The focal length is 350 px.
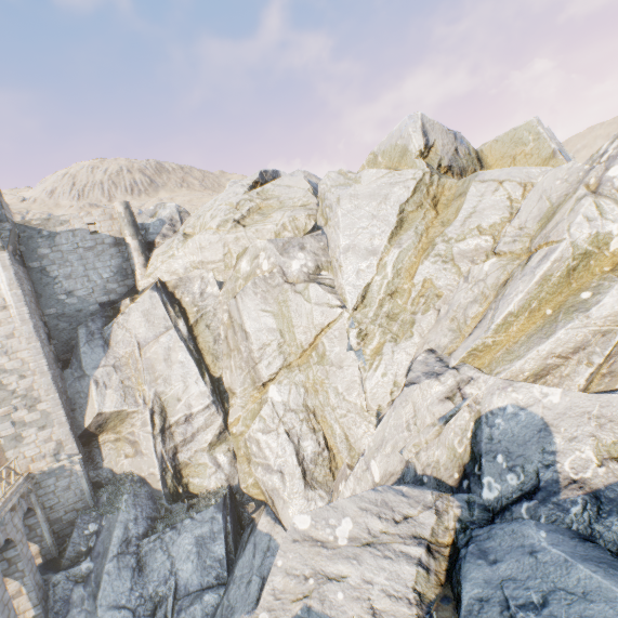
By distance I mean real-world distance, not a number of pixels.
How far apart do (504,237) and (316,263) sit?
8.56 metres

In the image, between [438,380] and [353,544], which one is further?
[438,380]

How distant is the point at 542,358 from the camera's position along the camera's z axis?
8001mm

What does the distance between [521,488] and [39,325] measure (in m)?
24.2

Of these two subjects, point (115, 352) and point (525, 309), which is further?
point (115, 352)

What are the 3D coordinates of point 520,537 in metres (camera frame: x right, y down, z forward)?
(3.47, 3.76, 5.52)

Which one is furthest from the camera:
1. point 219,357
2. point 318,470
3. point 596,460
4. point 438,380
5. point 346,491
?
point 219,357

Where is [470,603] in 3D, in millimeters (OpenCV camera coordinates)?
(2535, 4630, 5243)

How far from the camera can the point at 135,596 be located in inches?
606

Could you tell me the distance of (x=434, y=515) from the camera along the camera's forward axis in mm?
6854

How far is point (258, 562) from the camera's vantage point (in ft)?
48.0

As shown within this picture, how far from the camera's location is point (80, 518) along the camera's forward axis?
18802 millimetres

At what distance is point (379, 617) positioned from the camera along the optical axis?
17.9 feet

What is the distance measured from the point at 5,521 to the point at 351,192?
21653mm

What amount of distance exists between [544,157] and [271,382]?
17750 millimetres

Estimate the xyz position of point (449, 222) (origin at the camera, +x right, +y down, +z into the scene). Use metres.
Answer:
(6.23, -3.80, 15.39)

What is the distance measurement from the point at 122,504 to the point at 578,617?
20.2 metres

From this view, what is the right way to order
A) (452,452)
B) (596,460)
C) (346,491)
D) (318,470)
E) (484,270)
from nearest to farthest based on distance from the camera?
(596,460) < (452,452) < (346,491) < (484,270) < (318,470)

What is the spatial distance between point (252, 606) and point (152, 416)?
10.9 metres

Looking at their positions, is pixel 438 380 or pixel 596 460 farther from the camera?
pixel 438 380

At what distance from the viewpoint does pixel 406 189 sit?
16166 mm

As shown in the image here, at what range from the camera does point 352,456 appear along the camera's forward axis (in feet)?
45.3

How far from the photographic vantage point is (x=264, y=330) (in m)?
17.7
